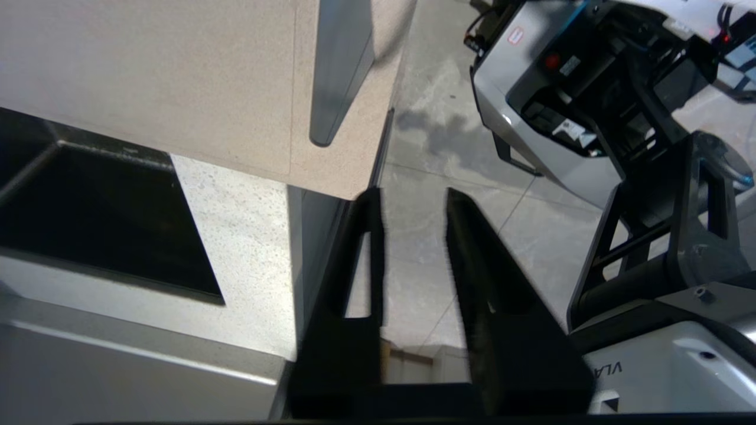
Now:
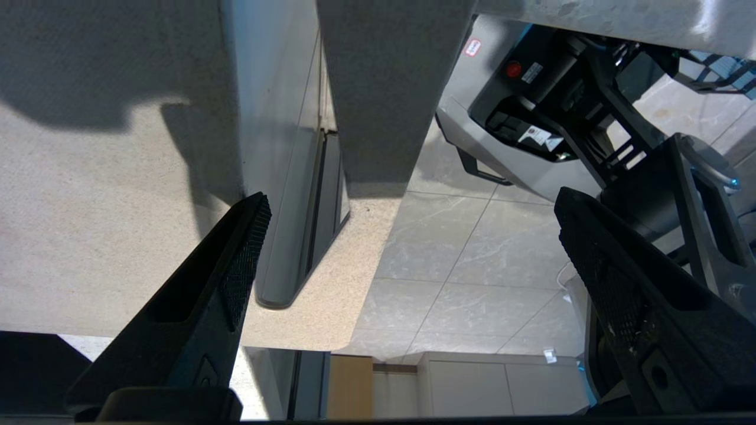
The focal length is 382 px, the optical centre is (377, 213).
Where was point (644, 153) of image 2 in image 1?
[665, 149]
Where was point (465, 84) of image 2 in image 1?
[504, 70]
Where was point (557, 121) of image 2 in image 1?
[590, 116]
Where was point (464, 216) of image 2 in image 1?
[496, 209]
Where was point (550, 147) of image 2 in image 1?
[583, 144]
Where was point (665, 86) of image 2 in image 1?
[713, 99]
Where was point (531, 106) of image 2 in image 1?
[568, 100]
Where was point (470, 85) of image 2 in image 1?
[510, 71]
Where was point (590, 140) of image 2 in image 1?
[619, 136]
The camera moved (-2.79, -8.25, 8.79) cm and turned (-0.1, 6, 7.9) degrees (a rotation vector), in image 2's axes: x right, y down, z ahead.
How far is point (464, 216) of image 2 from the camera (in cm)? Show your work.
Match in image 1: (496, 209)
Lens distortion: small
With the camera's turn undone = (496, 209) rotated by (0.1, -6, -7.9) degrees = (452, 195)
Disparity in y = 195 − 216 = -21 px
Pixels from centre = 195 − 213 = -18 px
Depth = (focal length × move down − pixels from centre × move ahead) ÷ disparity = (382 × (-8.25) − (-18) × 8.79) ÷ (-21) = (-3151.5 − (-158.22)) ÷ (-21) = -2993.28 ÷ (-21) = 142.5 cm
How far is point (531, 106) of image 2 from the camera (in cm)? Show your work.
Match in image 1: (568, 100)
Lens distortion: small
With the camera's turn undone = (568, 100) rotated by (0.1, -6, -7.9) degrees = (504, 83)
Disparity in x = 504 − 531 = -27 px
Pixels from centre = 504 − 377 = 127 px
Depth = (focal length × move right − pixels from centre × move ahead) ÷ disparity = (382 × (-2.79) − 127 × 8.79) ÷ (-27) = (-1065.78 − 1116.33) ÷ (-27) = -2182.11 ÷ (-27) = 80.8 cm
